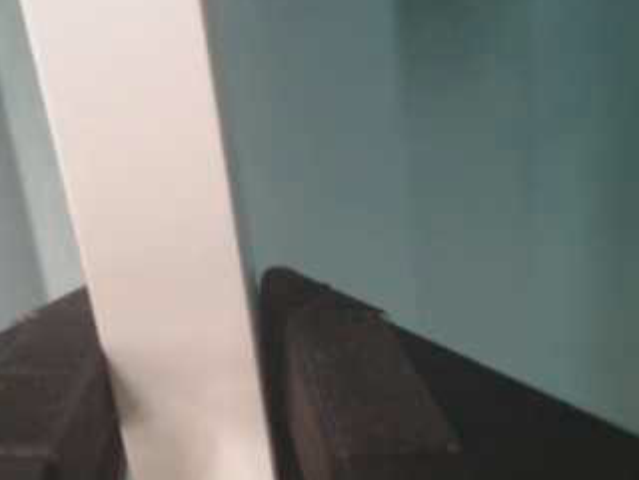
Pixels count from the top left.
- In the actual world, the point at 130,335 is how far from the board @ 110,37 (centimetres)?
- 2.8 centimeters
- what is distance of the board @ 110,37 to the camera
In centimetres, please.
- 10.4 centimeters
- Which sits further from the lens, the point at 548,205 or the point at 144,183?
- The point at 548,205
- How far into the scene is the point at 330,395, counting from the camera (centimetres)?
- 10.7 centimeters
- Of the two, the point at 298,381 and the point at 34,161, which one is farther back?
- The point at 34,161
